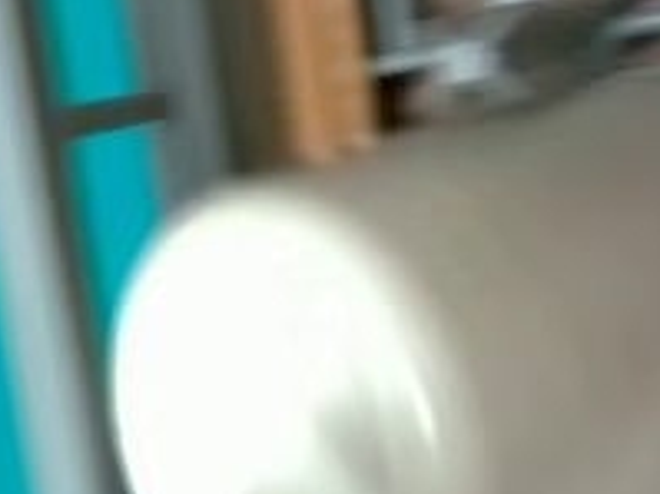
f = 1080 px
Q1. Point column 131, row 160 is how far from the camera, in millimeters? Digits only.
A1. 241

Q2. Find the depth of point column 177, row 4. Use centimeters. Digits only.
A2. 16.8

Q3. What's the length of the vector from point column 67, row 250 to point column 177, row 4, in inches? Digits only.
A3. 2.0

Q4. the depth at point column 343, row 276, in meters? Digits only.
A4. 0.109

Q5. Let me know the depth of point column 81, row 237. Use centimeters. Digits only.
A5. 14.0

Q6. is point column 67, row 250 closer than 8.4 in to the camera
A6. Yep.

